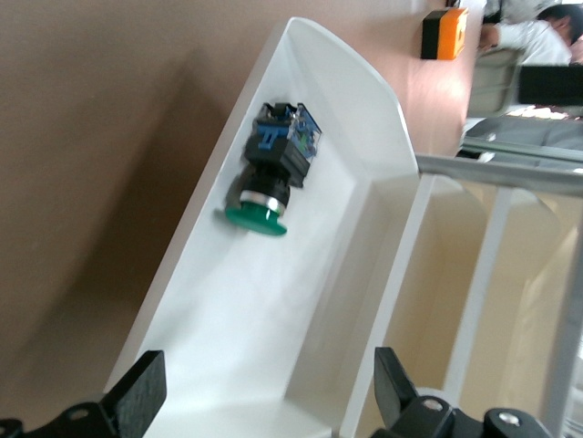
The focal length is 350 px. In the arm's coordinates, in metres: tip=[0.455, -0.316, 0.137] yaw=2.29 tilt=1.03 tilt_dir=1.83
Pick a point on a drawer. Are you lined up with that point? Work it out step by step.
Drawer: at (273, 301)
Going straight down, the gripper lands at: (169, 302)
Error right in the picture ≈ 0.087 m
Error up in the picture ≈ -0.058 m
Picture right, in the arm's axes = (cos(yaw), sin(yaw)) = (cos(2.29), sin(2.29)) = (-0.659, 0.752)
Picture up, in the arm's axes = (-sin(yaw), cos(yaw)) = (-0.752, -0.659)
Move = error right × picture right + error up × picture up = 0.087 × (-0.659, 0.752) + (-0.058) × (-0.752, -0.659) = (-0.014, 0.104) m
Target = tip + move = (0.455, -0.316) + (-0.014, 0.104) = (0.441, -0.212) m
Length of the move = √((-0.014)² + 0.104²) = 0.105 m
Lined up (within 0.02 m)? 0.105 ≥ 0.02, so no
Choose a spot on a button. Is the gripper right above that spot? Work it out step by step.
Button: at (271, 169)
Going straight down, the gripper lands at: (169, 302)
Error right in the picture ≈ 0.072 m
Error up in the picture ≈ 0.062 m
Picture right, in the arm's axes = (cos(yaw), sin(yaw)) = (cos(2.29), sin(2.29)) = (-0.659, 0.752)
Picture up, in the arm's axes = (-sin(yaw), cos(yaw)) = (-0.752, -0.659)
Move = error right × picture right + error up × picture up = 0.072 × (-0.659, 0.752) + 0.062 × (-0.752, -0.659) = (-0.094, 0.013) m
Target = tip + move = (0.455, -0.316) + (-0.094, 0.013) = (0.361, -0.303) m
Length of the move = √((-0.094)² + 0.013²) = 0.095 m
Lined up (within 0.02 m)? 0.095 ≥ 0.02, so no
